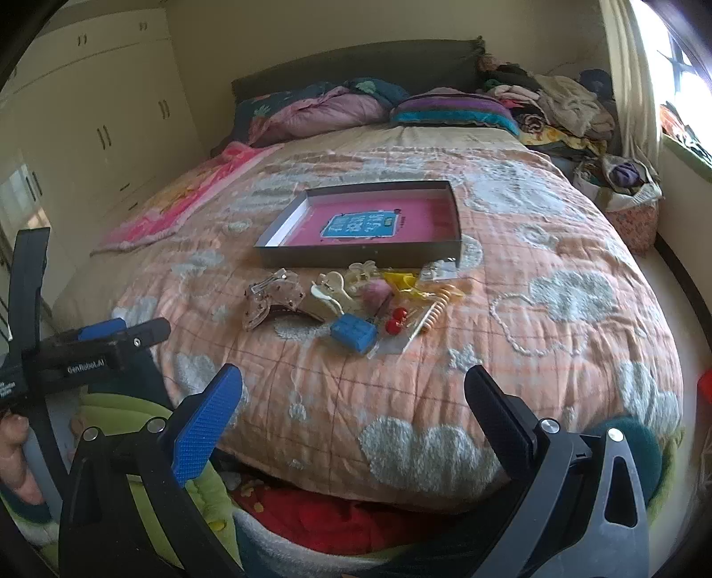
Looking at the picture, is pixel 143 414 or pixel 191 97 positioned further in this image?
pixel 191 97

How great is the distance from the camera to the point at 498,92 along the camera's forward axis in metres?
1.15

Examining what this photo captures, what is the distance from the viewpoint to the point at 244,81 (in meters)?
1.81

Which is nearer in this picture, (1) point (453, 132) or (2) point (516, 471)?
(2) point (516, 471)

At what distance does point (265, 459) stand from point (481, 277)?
1.140ft

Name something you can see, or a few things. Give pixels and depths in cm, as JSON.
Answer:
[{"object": "orange quilt", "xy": [512, 320], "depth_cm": 27.0}, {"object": "shallow grey tray", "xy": [356, 257], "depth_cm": 36.7}, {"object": "small blue box", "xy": [354, 334], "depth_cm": 28.0}, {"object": "metal clip", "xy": [272, 298], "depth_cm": 30.7}]

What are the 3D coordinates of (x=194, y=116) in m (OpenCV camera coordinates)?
(-1.770, -1.946, 2.187)

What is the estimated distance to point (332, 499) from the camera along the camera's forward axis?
26.1 centimetres

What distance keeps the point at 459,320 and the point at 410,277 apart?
0.247 feet

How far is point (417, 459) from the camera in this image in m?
0.22

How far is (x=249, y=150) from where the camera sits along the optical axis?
3.907ft

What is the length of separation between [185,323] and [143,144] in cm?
261.3

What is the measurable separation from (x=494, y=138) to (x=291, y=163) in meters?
0.80

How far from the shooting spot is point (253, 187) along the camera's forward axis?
764 millimetres

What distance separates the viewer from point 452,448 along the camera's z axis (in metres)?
0.21

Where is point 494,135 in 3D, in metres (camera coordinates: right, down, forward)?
(0.583, -0.646, 0.888)

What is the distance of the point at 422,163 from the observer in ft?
2.25

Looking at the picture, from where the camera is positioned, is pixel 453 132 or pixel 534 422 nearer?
pixel 534 422
